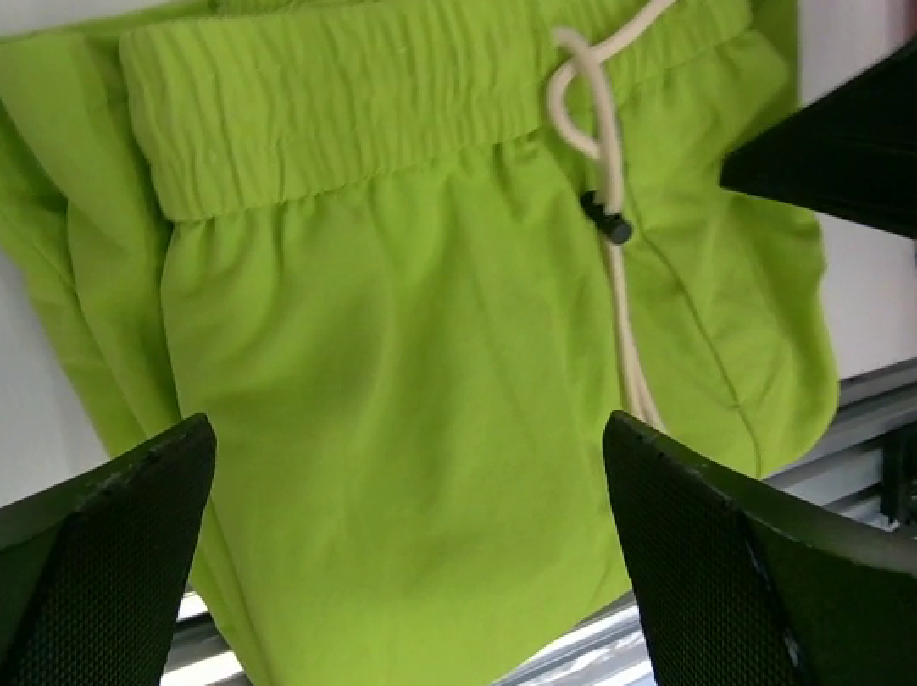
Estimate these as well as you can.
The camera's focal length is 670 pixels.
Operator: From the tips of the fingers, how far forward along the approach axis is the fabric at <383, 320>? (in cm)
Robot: 5.8
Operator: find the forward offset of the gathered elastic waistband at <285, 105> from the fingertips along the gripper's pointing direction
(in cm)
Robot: 9.2
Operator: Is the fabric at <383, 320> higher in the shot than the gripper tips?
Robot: yes
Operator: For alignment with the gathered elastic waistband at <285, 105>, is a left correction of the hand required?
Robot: yes
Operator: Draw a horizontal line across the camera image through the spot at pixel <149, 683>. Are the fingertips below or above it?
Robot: above
